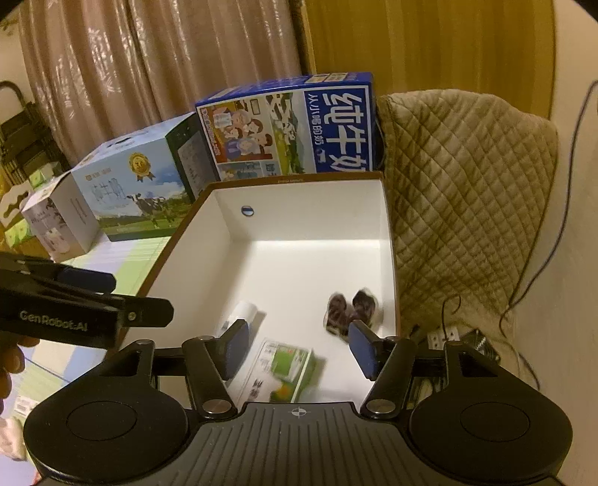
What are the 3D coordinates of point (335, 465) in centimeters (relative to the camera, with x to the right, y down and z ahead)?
(0.7, 3.8, 4.1)

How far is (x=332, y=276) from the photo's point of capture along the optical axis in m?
0.38

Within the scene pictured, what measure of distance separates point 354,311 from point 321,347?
57mm

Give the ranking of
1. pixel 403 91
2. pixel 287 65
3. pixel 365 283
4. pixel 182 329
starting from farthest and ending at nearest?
pixel 287 65 > pixel 403 91 > pixel 365 283 > pixel 182 329

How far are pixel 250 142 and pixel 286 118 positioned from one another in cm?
7.6

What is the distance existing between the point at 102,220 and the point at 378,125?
0.58 m

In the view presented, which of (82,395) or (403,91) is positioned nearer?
(82,395)

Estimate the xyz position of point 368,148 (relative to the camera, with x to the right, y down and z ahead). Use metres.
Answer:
(0.103, -0.161, 0.375)

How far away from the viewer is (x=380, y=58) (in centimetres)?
36.2

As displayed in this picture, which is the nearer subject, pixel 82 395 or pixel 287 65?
pixel 82 395

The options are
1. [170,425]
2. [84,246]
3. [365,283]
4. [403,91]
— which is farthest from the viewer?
[84,246]

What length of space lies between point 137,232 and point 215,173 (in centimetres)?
21.5

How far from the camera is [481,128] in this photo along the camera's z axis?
0.37m

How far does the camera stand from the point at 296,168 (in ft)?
1.42

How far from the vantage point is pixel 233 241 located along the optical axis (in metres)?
0.46

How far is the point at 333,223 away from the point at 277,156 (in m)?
0.14

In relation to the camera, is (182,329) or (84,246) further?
(84,246)

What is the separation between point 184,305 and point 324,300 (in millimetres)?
177

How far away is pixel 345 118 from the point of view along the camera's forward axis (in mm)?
350

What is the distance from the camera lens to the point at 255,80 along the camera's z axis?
1.08 m

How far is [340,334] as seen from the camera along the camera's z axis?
0.983 ft

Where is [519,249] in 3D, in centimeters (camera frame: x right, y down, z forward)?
(51.1, -2.4, 49.5)

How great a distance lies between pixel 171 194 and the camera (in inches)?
17.50
